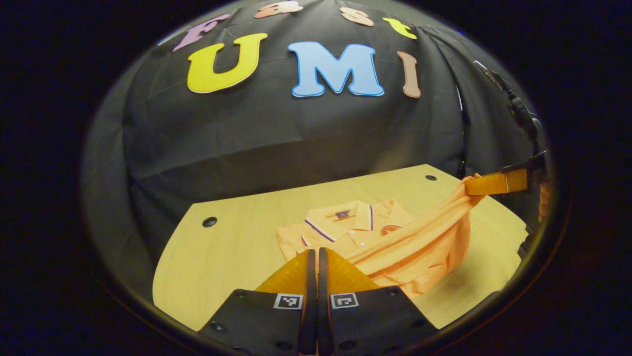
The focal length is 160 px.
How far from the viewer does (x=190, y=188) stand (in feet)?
1.77

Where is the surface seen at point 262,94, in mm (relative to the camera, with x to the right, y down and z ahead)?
(-199, -380, 495)

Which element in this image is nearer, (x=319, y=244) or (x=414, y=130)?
(x=319, y=244)

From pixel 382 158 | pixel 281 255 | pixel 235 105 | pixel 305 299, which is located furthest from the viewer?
pixel 382 158

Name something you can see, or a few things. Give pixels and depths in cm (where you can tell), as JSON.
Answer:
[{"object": "desk", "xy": [232, 247], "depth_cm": 31.0}, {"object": "orange shirt", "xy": [395, 249]}]

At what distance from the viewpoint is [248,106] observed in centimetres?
49.9

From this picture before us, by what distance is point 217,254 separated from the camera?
281 millimetres

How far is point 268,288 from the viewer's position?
0.07 meters

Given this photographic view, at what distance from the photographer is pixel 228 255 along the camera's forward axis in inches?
11.21

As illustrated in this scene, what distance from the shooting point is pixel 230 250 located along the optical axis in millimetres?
300

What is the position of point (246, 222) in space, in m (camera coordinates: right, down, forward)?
(-0.194, 0.129, 0.402)

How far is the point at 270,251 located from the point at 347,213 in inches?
8.53

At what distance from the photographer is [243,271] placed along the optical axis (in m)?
0.25

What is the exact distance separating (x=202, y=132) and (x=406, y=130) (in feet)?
2.84

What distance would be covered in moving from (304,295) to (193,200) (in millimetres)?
745

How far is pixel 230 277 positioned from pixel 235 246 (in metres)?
0.10

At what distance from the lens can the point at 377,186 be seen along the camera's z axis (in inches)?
21.07

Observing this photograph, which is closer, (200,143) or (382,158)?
(200,143)
